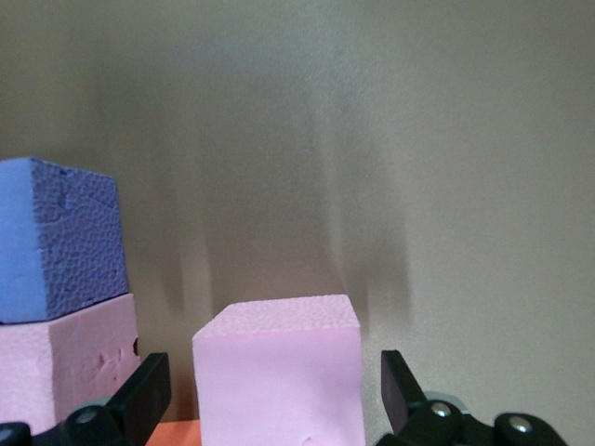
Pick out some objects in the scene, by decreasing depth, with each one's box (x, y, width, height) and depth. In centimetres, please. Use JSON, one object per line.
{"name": "blue foam block", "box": [0, 158, 128, 165], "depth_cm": 14.1}
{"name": "pink foam block", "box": [0, 295, 140, 139], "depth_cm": 12.8}
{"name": "pink foam block", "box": [192, 295, 172, 151], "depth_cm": 12.3}

